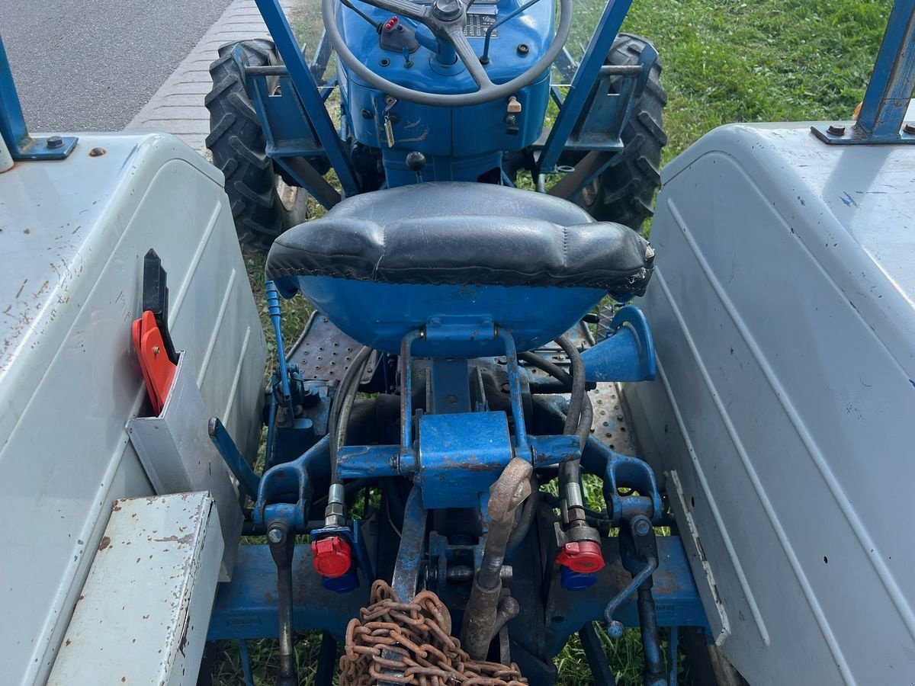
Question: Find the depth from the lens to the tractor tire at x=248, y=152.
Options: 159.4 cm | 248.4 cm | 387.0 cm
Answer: 248.4 cm

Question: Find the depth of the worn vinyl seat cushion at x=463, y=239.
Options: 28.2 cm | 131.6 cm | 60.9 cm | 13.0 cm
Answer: 131.6 cm

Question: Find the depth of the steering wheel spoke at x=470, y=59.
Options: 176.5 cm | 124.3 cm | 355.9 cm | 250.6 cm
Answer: 176.5 cm

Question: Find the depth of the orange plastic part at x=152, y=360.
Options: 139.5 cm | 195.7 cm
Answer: 139.5 cm

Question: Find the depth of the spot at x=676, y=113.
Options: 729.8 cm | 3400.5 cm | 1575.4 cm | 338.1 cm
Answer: 338.1 cm

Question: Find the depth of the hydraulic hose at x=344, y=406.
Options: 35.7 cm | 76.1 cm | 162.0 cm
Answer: 162.0 cm

